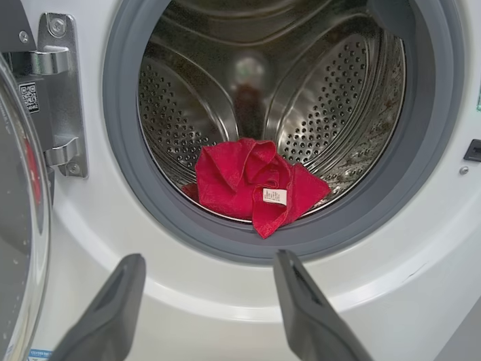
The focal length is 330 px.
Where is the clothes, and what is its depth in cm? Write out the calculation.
Location: (257, 183)
Edges: (200, 154), (307, 210)
Span in pixels = sqrt((307 - 200)^2 + (210 - 154)^2) = 121 px
Real span: about 15.5 cm
Depth = focal length * real span / span in pixels = 330 * 15.5 / 121 = 42.3 cm
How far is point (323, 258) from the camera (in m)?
0.376
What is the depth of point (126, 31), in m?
0.249
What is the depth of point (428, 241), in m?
0.358
